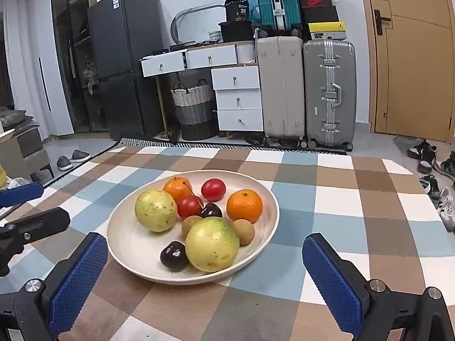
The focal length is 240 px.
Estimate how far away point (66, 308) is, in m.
0.063
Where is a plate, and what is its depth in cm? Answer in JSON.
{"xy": [135, 247], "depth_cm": 29.3}
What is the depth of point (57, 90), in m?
3.412
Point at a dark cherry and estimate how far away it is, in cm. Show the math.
Pixel: (173, 257)
Edges: (166, 246), (184, 267)
Span in the image = sqrt((184 - 166)**2 + (267 - 246)**2) = 28 px
True span ~ 3.0 cm
Depth = focal length * true span / span in the image = 240 * 3.0 / 28 = 25.7 cm
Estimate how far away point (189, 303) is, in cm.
21.0
